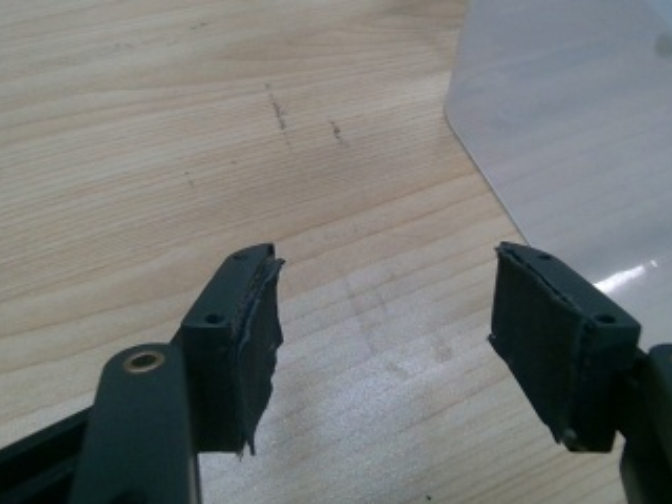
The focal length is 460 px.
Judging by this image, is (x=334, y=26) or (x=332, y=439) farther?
(x=334, y=26)

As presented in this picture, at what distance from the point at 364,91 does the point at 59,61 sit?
0.481 ft

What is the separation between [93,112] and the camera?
0.201 m

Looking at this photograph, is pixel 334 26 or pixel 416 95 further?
pixel 334 26

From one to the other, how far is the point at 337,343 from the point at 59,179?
131mm

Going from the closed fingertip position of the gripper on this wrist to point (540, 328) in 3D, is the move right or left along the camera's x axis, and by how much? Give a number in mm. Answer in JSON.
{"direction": "right", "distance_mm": 27}

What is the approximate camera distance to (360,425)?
136 millimetres

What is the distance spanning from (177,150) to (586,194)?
153 mm

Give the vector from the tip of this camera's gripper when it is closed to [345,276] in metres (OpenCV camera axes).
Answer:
(-0.007, 0.001, 0.047)

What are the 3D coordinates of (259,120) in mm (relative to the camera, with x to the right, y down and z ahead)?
(-33, -57, 198)

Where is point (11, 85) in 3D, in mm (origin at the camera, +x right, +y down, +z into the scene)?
(-150, -77, 210)

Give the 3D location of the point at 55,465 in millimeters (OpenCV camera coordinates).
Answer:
(-38, 29, 61)

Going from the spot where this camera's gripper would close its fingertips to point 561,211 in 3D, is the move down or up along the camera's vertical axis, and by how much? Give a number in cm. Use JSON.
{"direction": "up", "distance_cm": 2.1}

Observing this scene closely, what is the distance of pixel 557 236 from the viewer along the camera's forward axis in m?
0.153

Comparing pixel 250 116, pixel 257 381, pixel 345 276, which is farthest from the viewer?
pixel 250 116

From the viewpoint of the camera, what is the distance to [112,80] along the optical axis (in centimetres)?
21.1

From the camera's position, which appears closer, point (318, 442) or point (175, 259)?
point (318, 442)

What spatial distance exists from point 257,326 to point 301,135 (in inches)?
5.02

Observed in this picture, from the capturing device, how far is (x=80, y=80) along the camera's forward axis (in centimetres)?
21.1

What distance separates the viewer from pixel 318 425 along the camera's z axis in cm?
13.6

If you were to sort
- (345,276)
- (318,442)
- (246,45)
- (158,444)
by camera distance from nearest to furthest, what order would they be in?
(158,444) < (318,442) < (345,276) < (246,45)

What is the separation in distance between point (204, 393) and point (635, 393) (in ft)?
0.216

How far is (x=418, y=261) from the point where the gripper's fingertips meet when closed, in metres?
0.053

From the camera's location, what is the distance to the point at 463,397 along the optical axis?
140 mm

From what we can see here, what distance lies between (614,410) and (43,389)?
6.08 inches

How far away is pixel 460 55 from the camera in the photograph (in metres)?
0.173

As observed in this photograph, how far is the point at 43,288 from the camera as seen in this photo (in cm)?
15.9
